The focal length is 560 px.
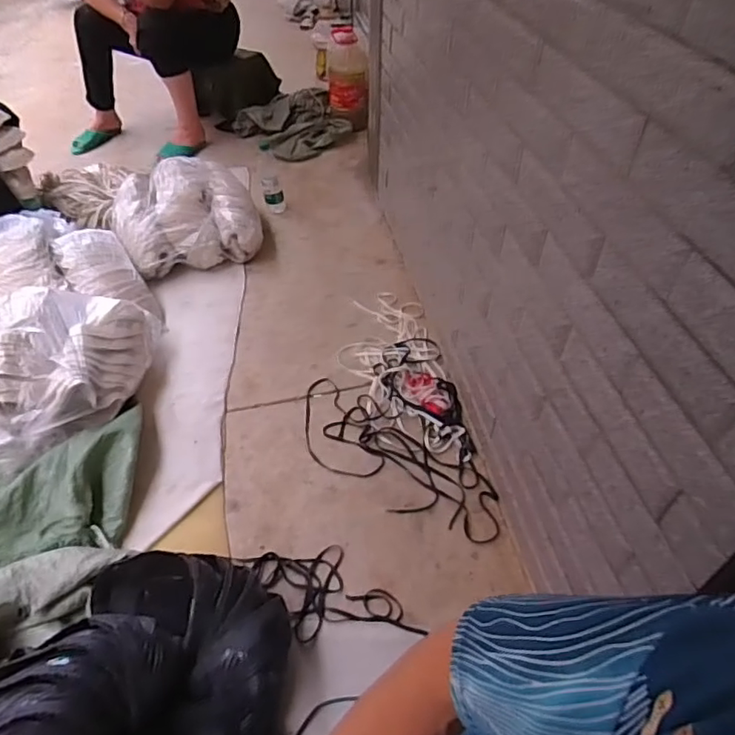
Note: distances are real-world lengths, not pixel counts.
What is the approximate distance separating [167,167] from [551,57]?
4.383 ft

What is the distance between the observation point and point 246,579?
2.851ft

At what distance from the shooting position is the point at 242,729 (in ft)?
2.534

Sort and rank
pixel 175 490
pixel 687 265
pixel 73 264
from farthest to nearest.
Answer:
pixel 73 264, pixel 175 490, pixel 687 265

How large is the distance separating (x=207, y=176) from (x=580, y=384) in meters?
1.386

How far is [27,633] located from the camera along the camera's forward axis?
0.887 metres

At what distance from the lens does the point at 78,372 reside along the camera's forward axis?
110.0 centimetres

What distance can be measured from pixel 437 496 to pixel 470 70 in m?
0.798

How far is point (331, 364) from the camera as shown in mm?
1402

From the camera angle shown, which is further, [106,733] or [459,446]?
[459,446]

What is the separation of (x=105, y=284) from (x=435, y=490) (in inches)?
38.15

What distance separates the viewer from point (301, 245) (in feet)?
5.942

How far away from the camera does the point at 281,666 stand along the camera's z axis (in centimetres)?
78.2

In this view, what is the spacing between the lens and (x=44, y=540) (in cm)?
98.3

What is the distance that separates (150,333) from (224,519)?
51.6cm

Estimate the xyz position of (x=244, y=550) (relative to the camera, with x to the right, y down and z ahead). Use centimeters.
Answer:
(-23.0, 34.2, 103.6)

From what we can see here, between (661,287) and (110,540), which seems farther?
(110,540)

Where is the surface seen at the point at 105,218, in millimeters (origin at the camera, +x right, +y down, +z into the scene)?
(-818, -464, 1735)

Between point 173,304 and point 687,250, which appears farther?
point 173,304

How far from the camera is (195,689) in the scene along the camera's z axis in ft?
2.544

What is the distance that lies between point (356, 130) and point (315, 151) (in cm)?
29.5

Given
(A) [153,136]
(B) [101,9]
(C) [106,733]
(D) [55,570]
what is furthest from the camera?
(A) [153,136]

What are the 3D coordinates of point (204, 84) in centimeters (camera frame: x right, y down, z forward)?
(-70.3, -122.5, 239.9)
